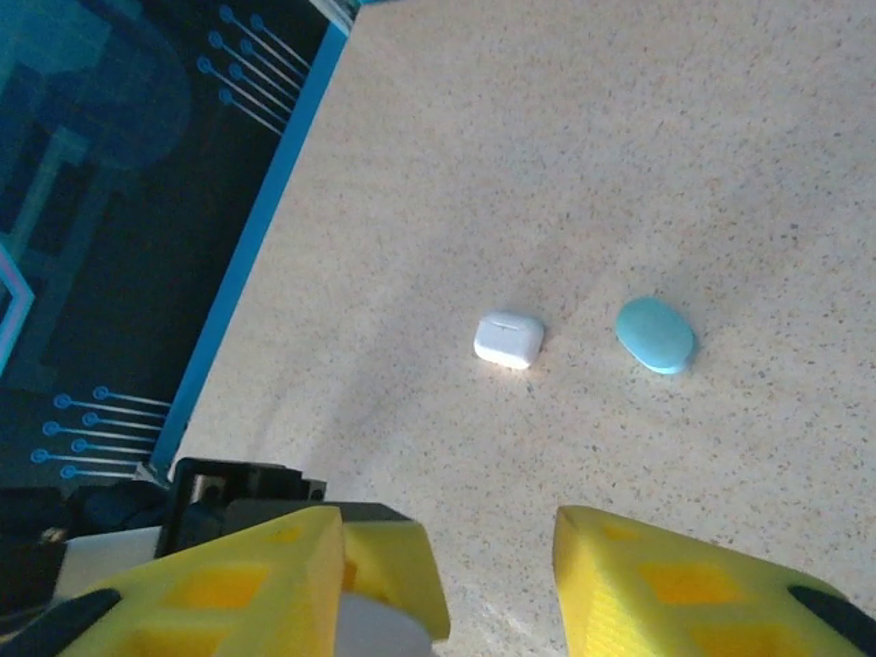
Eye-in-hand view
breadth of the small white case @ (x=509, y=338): 2 inches.
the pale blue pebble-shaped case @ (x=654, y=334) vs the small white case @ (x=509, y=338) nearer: The pale blue pebble-shaped case.
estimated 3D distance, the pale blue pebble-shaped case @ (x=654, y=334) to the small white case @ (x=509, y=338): 5 inches.
